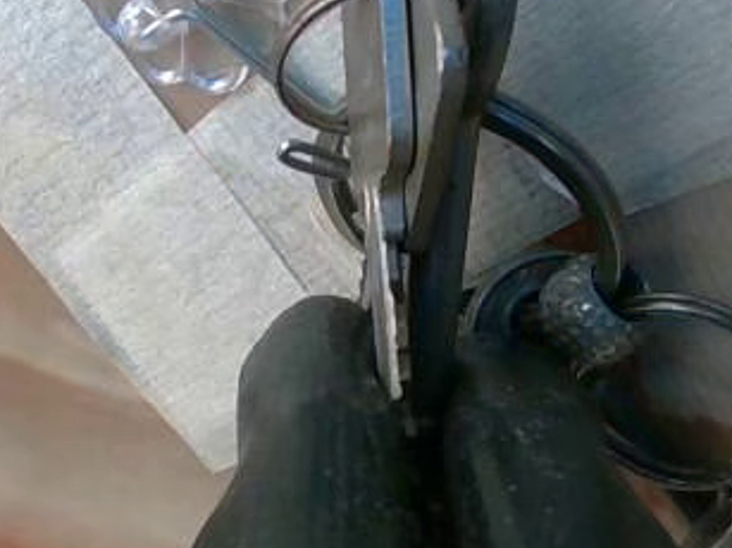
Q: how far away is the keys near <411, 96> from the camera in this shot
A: Approx. 8.8 cm
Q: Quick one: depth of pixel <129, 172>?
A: Approx. 13.4 cm
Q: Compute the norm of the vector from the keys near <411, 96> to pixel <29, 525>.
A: Approx. 13.6 cm
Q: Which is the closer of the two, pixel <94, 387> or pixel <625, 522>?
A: Pixel <625, 522>
